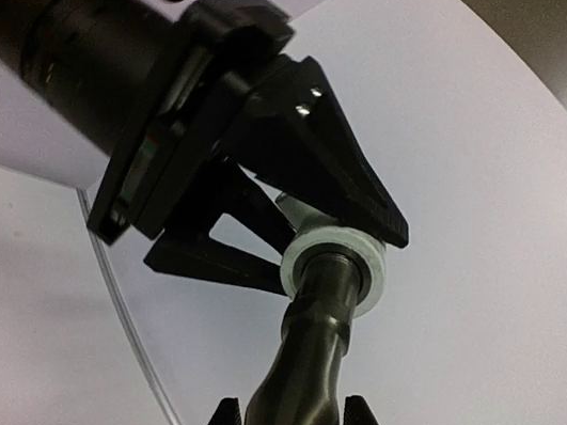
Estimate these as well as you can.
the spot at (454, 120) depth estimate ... 22 inches
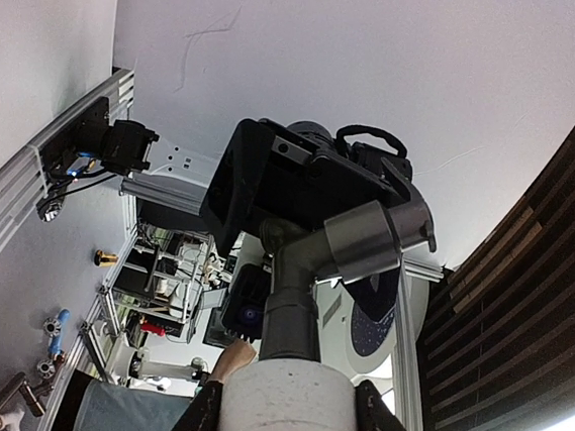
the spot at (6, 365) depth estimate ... 16 inches
